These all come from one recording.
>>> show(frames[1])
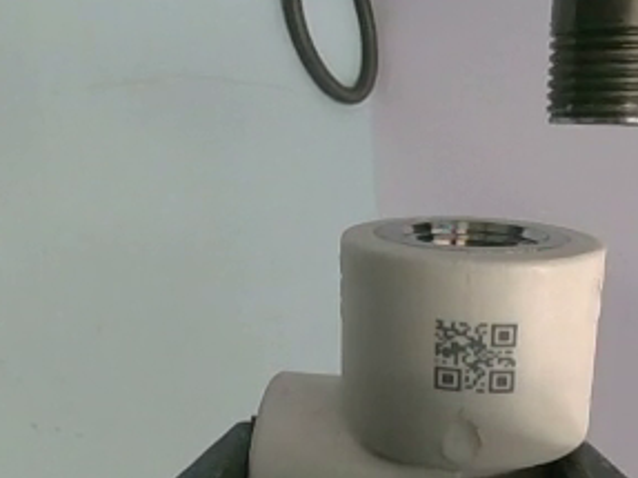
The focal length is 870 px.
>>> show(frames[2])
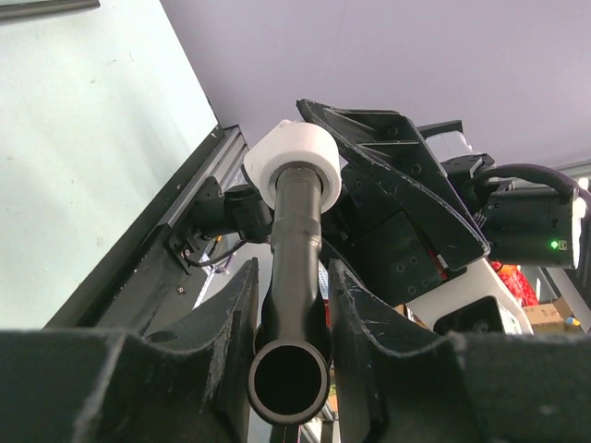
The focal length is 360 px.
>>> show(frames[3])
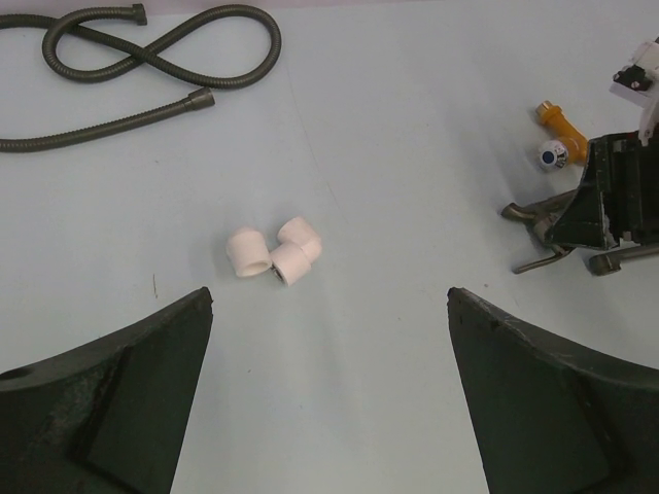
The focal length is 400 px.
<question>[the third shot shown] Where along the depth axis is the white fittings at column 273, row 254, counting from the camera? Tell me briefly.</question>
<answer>37.5 cm from the camera.</answer>
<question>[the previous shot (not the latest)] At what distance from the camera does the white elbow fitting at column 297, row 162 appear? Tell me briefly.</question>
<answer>15.8 cm, roughly.</answer>
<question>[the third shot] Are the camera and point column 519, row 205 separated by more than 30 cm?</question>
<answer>Yep</answer>
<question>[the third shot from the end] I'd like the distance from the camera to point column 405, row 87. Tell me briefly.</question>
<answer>Looks like 78.2 cm.</answer>
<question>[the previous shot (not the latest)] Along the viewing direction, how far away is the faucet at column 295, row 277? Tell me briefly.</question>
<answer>Somewhere near 11.8 cm.</answer>
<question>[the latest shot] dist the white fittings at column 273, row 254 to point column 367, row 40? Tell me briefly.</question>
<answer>Around 36.1 cm, point to point.</answer>
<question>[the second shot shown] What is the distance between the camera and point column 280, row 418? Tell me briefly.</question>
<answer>I'd estimate 9.5 cm.</answer>
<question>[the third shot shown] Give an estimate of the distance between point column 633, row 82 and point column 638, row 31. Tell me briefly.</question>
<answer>The distance is about 43.6 cm.</answer>
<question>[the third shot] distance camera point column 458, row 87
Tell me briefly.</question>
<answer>53.9 cm.</answer>
